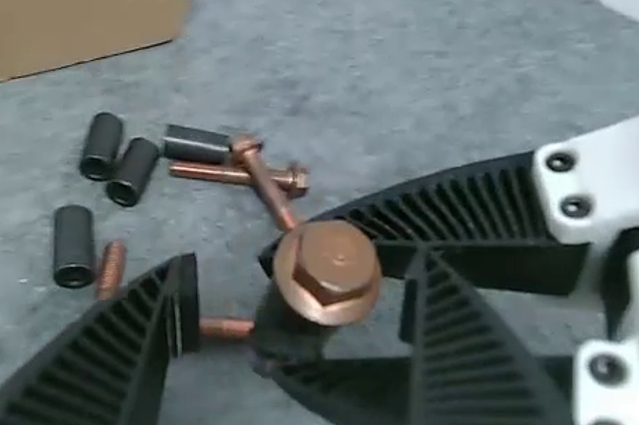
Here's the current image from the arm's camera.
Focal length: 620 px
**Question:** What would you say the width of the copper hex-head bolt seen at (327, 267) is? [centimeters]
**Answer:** About 2.0 cm.

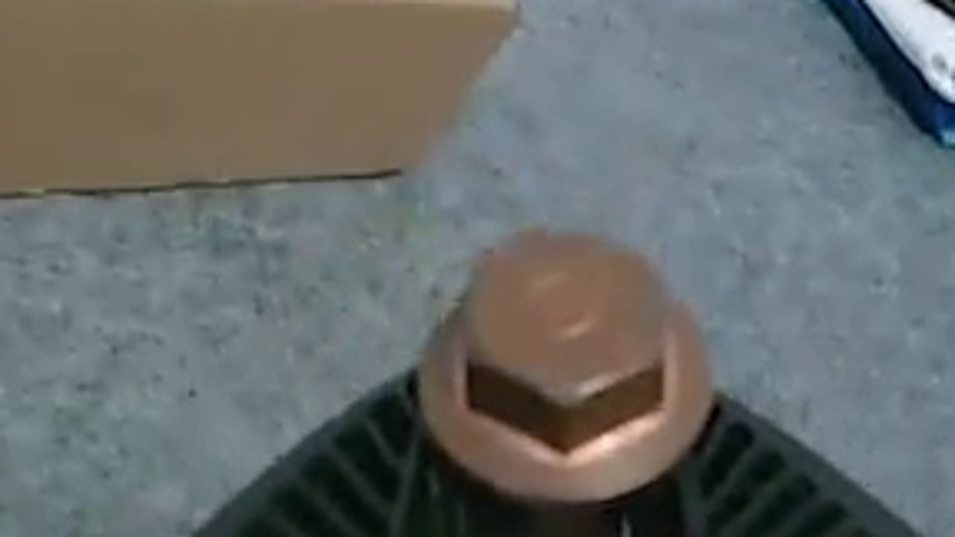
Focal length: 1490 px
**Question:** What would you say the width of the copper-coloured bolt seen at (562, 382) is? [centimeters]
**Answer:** About 2.1 cm.

